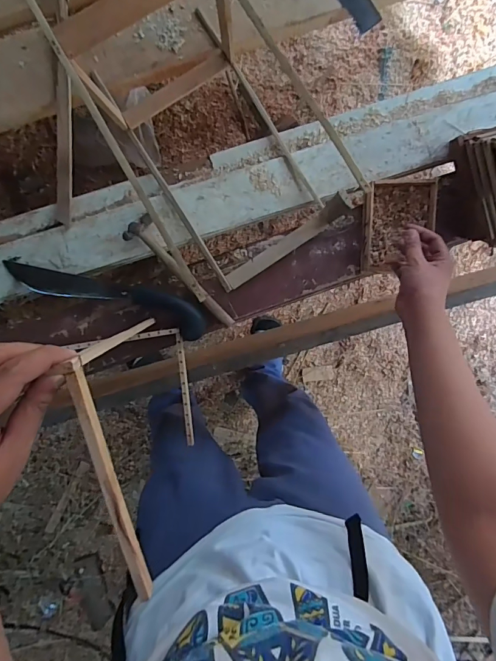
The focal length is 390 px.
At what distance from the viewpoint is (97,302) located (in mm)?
730

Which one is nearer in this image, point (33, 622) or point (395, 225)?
point (395, 225)

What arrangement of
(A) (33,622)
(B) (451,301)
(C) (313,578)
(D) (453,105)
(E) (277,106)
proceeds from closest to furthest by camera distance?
(C) (313,578) → (D) (453,105) → (B) (451,301) → (E) (277,106) → (A) (33,622)

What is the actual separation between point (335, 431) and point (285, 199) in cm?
96.2

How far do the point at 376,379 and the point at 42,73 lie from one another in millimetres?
1245

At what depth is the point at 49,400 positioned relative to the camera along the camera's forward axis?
0.300m

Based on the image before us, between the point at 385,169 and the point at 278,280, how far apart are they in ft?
0.897

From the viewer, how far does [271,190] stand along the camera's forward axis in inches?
26.28

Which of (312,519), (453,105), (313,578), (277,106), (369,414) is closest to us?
(313,578)

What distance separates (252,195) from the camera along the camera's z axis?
2.200 feet

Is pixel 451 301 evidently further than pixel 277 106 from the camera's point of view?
No

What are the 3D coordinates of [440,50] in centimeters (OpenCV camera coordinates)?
(53.4, -77.5, 98.2)

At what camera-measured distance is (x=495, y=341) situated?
1.335 metres

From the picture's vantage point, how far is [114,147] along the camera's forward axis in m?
0.444

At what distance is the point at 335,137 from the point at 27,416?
0.418 meters

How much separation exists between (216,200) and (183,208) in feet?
0.195

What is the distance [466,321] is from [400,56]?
0.857 meters

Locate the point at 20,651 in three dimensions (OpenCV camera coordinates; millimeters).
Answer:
(-834, 1174, 1595)

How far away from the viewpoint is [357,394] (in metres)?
1.386

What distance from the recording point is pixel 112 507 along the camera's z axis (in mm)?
319

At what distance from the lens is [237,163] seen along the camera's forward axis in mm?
661

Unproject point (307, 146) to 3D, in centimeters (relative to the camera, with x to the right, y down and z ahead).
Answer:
(10.5, -32.6, 65.2)

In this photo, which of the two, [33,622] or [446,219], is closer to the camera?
[446,219]
